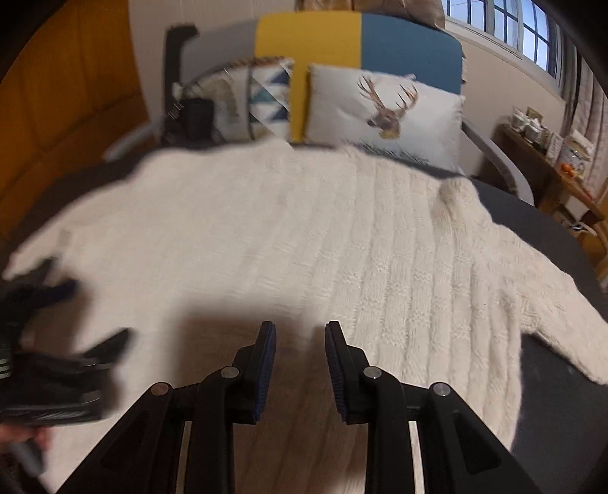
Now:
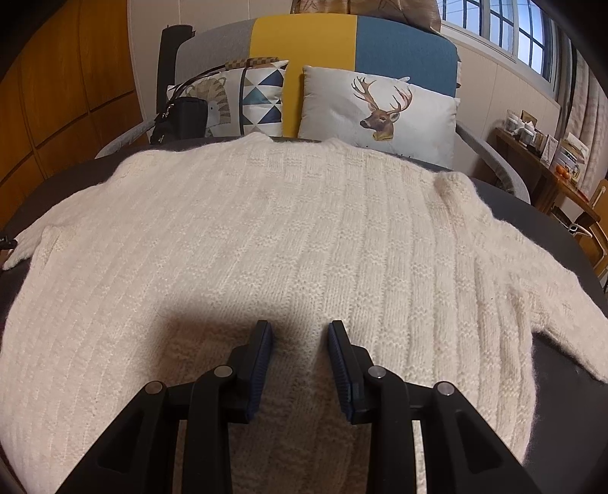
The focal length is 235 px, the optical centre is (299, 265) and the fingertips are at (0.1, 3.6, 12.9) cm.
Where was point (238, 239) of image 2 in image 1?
[260, 245]
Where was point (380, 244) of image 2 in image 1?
[385, 252]
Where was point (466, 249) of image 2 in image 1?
[464, 256]
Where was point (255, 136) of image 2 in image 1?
[272, 142]
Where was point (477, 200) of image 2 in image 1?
[478, 206]
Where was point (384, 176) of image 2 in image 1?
[393, 185]
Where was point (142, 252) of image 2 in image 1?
[172, 253]
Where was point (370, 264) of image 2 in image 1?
[375, 271]
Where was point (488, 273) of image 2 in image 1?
[483, 279]
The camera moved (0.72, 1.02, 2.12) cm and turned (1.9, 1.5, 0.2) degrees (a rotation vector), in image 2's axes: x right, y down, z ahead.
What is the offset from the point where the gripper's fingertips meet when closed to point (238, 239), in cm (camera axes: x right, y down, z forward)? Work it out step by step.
Same point in image 1: (260, 245)
Lens distortion: small
Without the rotation = (260, 245) rotated by (-1.9, -1.5, -0.2) degrees = (254, 253)
Disparity in x = 254 − 238 = 16 px
Pixels from centre = 254 − 299 = -45 px
Depth = (focal length × move right − pixels from centre × move ahead) / disparity = (235 × 0.72 − (-45) × 2.12) / 16 = (169.2 − (-95.4)) / 16 = 264.6 / 16 = 16.5 cm
Right of the camera = (x − centre x) × depth / focal length = (238 − 299) × 16.5 / 235 = -4.3 cm
Down from the camera = (y − centre y) × depth / focal length = (239 − 265) × 16.5 / 235 = -1.8 cm
Offset = (right, down, depth) − fingertips = (-4.3, -1.8, 16.5) − (0.1, 3.6, 12.9) = (-4.4, -5.4, 3.6) cm
Would the fingertips close on that exact spot? no
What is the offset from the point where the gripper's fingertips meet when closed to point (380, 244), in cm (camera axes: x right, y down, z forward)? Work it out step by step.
Same point in image 1: (385, 252)
Lens distortion: small
Without the rotation = (385, 252) rotated by (-1.9, -1.5, -0.2) degrees = (378, 260)
Disparity in y = 260 − 244 = 16 px
Pixels from centre = 260 − 265 = -5 px
Depth = (focal length × move down − pixels from centre × move ahead) / disparity = (235 × 1.02 − (-5) × 2.12) / 16 = (239.7 − (-10.6)) / 16 = 250.3 / 16 = 15.6 cm
Right of the camera ≈ 5.7 cm
Down from the camera ≈ -1.5 cm
Offset = (right, down, depth) − fingertips = (5.7, -1.5, 15.6) − (0.1, 3.6, 12.9) = (5.6, -5.1, 2.7) cm
Would the fingertips close on that exact spot? no
